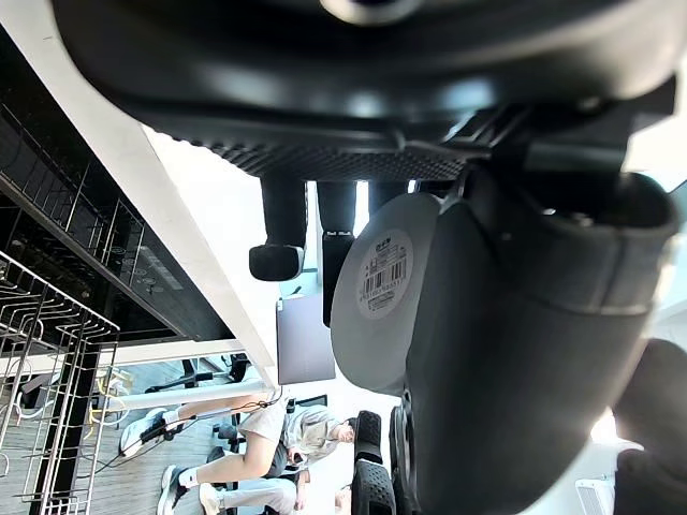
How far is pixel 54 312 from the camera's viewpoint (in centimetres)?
48.3

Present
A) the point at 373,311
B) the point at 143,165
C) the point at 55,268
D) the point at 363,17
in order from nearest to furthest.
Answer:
the point at 363,17 < the point at 373,311 < the point at 143,165 < the point at 55,268

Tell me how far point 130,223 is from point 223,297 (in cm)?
14.2

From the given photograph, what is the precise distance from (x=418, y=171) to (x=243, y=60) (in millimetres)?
46

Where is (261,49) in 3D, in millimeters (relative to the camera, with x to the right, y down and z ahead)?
(-12, -28, 41)

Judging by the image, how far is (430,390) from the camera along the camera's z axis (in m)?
0.063

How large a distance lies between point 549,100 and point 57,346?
0.760 meters

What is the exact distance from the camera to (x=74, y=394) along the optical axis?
53.8cm

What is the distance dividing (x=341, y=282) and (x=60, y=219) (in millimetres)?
353

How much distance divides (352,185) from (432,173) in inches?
2.09

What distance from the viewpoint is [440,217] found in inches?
2.42

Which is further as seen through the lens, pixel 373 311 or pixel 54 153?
pixel 54 153

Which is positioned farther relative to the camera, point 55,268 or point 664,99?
point 55,268

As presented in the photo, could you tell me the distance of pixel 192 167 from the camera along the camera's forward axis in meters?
0.307

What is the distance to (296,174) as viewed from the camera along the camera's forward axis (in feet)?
0.275

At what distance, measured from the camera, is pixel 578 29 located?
0.119 ft

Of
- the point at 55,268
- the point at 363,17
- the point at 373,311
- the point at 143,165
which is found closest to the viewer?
the point at 363,17

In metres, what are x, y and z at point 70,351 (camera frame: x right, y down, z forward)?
(-0.509, 0.142, 0.558)

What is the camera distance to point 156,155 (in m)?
0.229

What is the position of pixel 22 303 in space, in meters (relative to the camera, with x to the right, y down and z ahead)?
(-0.474, 0.046, 0.441)

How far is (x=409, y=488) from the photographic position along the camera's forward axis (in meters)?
0.075

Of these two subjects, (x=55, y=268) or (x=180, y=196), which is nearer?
(x=180, y=196)

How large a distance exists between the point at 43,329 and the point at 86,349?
8.8 cm
